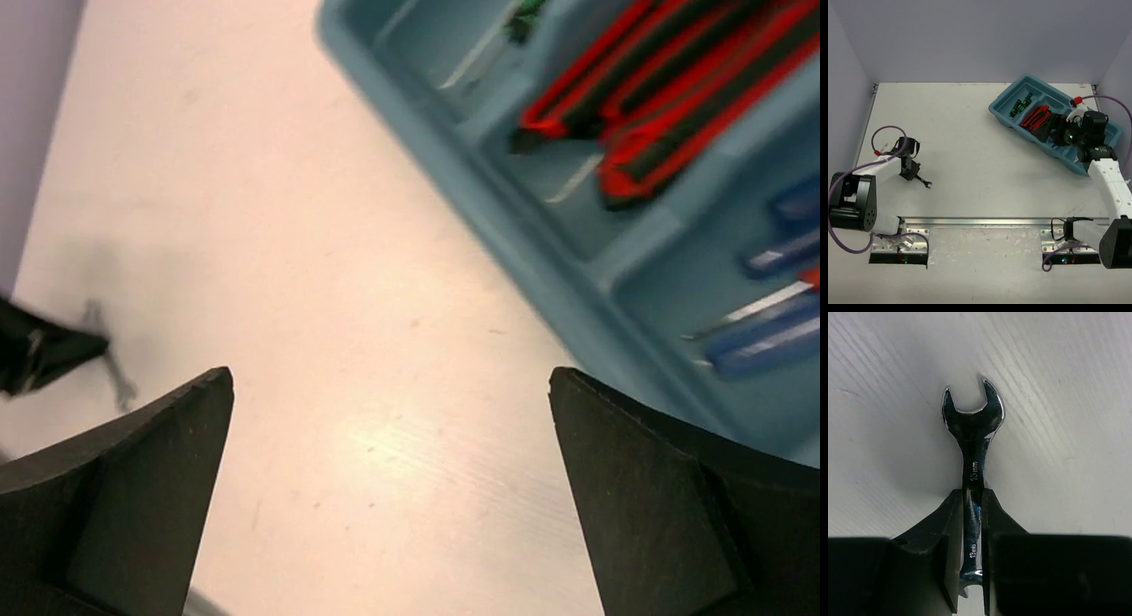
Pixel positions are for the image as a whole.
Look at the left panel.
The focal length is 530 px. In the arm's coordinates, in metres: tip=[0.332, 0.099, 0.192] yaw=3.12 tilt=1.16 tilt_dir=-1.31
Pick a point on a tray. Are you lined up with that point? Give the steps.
Tray: at (363, 29)
Going straight down, the gripper lands at: (572, 400)
Gap right in the picture ≈ -0.098 m
Gap up in the picture ≈ 0.246 m
Picture right, in the arm's axes = (cos(yaw), sin(yaw)) = (cos(3.12), sin(3.12)) = (-1.000, 0.022)
Picture up, in the arm's axes = (-sin(yaw), cos(yaw)) = (-0.022, -1.000)
Move = gap right × picture right + gap up × picture up = -0.098 × (-1.000, 0.022) + 0.246 × (-0.022, -1.000) = (0.093, -0.248) m
Target = tip + move = (0.332, 0.099) + (0.093, -0.248) = (0.425, -0.149) m
Length of the move = √(0.093² + (-0.248)²) = 0.265 m
Lined up (within 0.02 m)? 0.265 ≥ 0.02, so no
